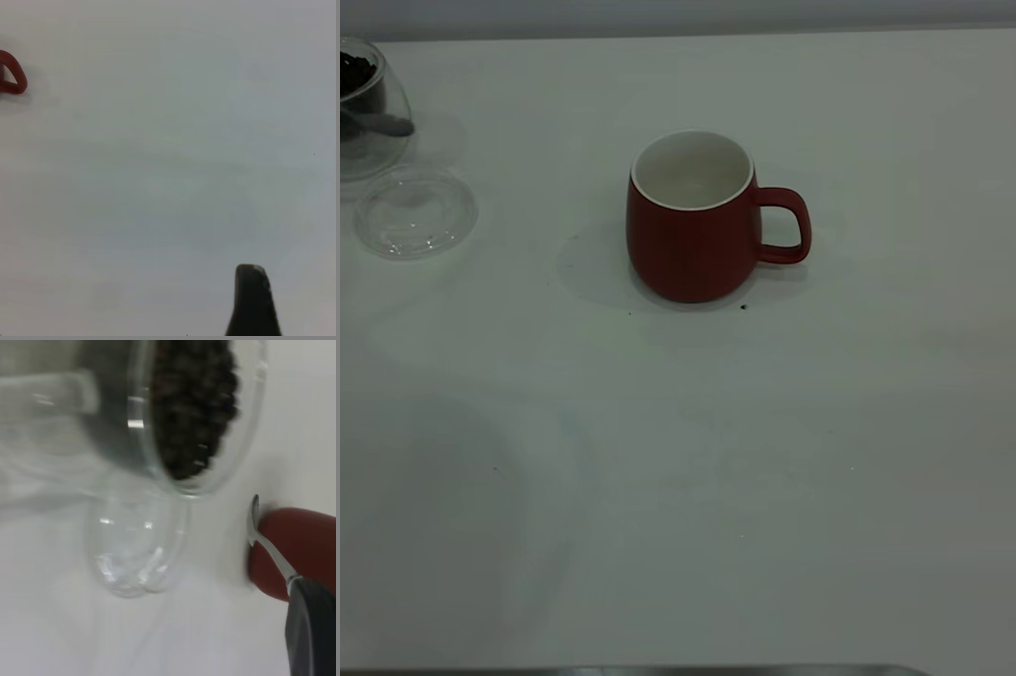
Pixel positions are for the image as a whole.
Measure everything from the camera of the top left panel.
I'm checking: the surface at (45, 61) further than 0.3 meters from the camera? (Y/N)

Y.

I'm checking: the surface at (244, 310) further than 0.05 meters from the camera? (Y/N)

Y.

I'm checking: the surface at (72, 56) further than 1 meter from the camera? (Y/N)

N.

